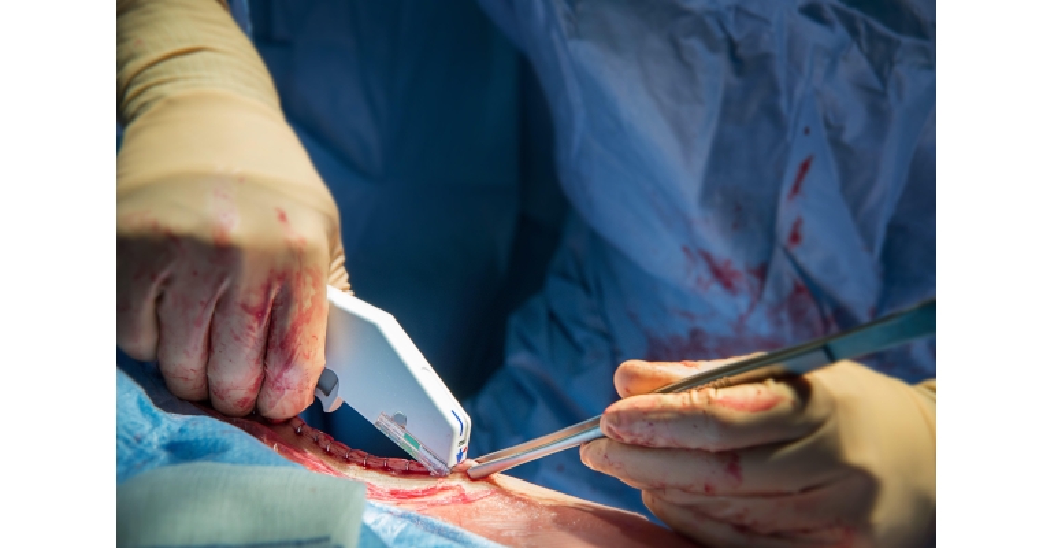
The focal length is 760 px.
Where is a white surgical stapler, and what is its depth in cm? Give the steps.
Pixel: (390, 384)
Opposite edges: (327, 288), (459, 462)
Apparent size = sqrt((459 - 327)**2 + (462 - 288)**2) = 218 px
True size ~ 9.0 cm
Distance from the camera = focal length * true size / apparent size = 760 * 9.0 / 218 = 31.4 cm
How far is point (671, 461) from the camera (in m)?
0.282
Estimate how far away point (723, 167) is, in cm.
45.2
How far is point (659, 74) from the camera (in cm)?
43.3
